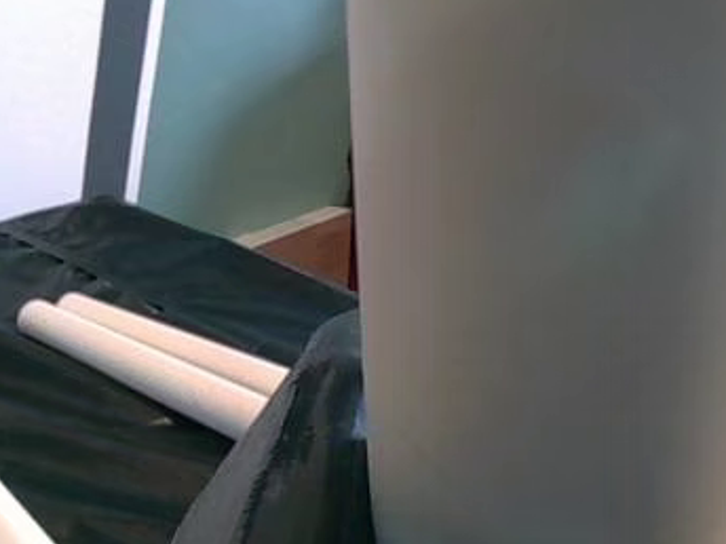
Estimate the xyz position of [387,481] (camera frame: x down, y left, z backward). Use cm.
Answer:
(1.5, -0.2, -6.2)

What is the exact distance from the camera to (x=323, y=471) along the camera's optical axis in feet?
0.211

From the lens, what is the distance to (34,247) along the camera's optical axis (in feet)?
2.419

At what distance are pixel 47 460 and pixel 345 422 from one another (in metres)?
0.469

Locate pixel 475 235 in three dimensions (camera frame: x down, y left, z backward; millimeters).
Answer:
(-2, -7, -54)

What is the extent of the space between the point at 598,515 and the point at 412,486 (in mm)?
13

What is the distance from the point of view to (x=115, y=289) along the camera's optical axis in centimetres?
70.4

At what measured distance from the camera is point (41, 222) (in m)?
0.782

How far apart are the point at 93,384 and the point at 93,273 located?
7.04 inches

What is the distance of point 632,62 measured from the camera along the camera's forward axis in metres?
0.051

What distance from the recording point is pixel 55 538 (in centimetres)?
44.6

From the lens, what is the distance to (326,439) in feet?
0.219

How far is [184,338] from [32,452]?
125 millimetres

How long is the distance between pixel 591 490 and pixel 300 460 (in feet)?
0.073

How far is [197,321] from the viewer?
2.225 feet

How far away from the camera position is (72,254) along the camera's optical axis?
0.747 metres

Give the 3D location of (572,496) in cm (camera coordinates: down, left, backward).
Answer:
(1.4, -1.4, -5.4)
